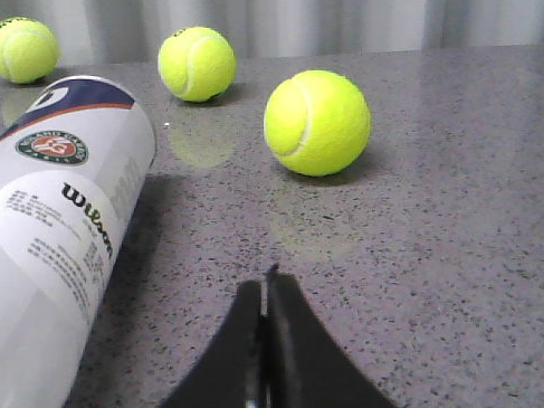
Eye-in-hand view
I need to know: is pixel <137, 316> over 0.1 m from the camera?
yep
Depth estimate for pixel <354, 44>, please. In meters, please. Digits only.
0.647
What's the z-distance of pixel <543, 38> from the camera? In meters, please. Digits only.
0.644
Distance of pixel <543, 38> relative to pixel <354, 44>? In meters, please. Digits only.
0.218
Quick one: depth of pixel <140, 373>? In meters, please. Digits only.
0.215
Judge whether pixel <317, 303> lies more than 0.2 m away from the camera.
yep
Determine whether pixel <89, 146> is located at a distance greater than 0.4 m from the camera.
nope
